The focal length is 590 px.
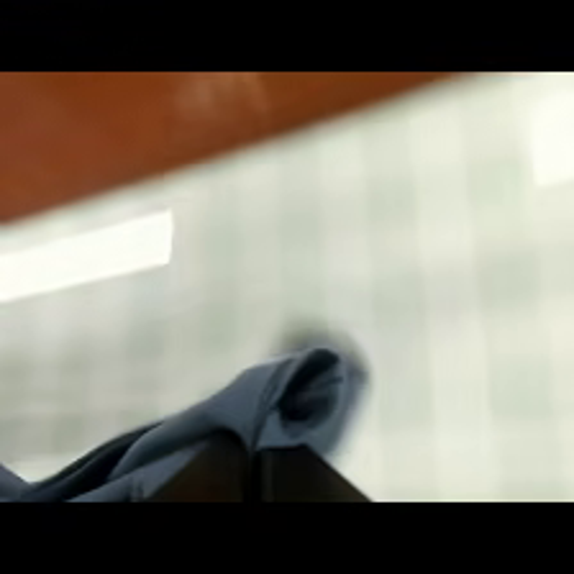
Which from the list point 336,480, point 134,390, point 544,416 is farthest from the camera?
point 134,390

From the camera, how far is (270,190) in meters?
0.56

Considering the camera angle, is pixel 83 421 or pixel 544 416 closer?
pixel 544 416

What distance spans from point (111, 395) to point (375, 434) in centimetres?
25.0

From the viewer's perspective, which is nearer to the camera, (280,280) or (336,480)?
(336,480)

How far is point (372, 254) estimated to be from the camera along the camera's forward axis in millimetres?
493

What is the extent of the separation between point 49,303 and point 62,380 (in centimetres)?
9.3

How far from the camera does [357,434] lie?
0.45 metres

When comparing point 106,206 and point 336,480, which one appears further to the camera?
point 106,206

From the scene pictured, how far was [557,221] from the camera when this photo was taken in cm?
44.6

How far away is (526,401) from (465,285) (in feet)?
0.32

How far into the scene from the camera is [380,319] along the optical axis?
18.69 inches

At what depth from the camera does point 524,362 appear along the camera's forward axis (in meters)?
0.42

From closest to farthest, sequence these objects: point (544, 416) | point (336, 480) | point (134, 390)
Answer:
point (336, 480) → point (544, 416) → point (134, 390)

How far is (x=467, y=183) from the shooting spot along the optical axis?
0.48m

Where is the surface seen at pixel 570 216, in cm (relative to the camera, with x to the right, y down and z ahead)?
(24.2, -7.8, 44.5)

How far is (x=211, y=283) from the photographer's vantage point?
0.55 meters

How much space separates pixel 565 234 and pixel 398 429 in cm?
19.2

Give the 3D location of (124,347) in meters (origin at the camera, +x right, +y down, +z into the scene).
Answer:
(-0.121, 0.027, 0.568)

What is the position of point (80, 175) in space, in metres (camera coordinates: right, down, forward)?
(-0.171, -0.146, 0.596)

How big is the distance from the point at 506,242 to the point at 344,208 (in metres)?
0.14

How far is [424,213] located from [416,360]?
0.12m

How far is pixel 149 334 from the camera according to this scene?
1.842ft
